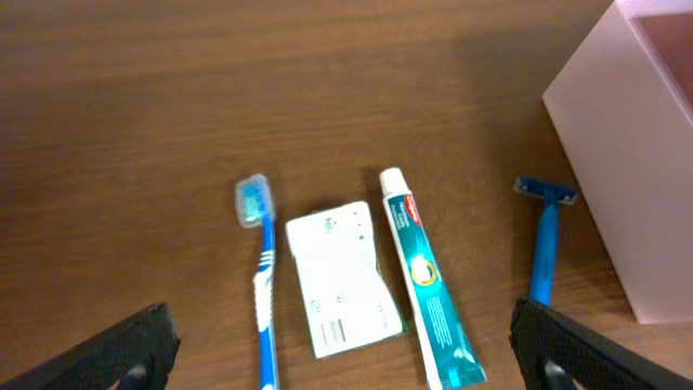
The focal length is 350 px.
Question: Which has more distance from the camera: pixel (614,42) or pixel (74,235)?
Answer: Pixel (74,235).

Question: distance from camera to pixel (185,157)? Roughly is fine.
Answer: 29 centimeters.

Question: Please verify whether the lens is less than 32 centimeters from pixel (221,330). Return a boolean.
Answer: True

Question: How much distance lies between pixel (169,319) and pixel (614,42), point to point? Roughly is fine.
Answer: 29 centimeters.

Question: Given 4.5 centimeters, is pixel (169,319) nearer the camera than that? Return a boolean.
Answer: False

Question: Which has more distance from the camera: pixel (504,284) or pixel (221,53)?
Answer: Pixel (221,53).

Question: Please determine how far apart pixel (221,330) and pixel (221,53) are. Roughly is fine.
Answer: 25 centimeters.

